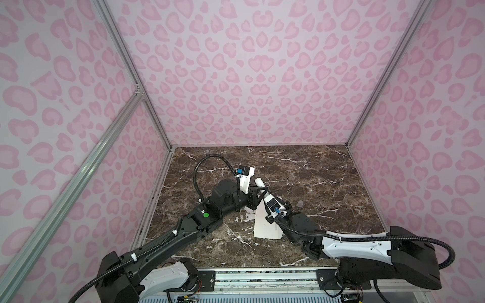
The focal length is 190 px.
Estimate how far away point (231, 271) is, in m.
0.78
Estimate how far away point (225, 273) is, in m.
0.77
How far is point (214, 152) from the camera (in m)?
1.20
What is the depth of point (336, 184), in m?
1.04
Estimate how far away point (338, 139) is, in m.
1.25
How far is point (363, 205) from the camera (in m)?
0.96
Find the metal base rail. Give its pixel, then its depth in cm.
(299, 280), 75.8 cm
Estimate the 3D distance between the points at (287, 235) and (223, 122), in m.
0.76
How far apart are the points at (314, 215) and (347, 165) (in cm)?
41.3
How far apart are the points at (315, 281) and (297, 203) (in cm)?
33.5
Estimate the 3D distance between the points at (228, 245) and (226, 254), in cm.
3.7
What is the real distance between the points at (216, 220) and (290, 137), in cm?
84.6
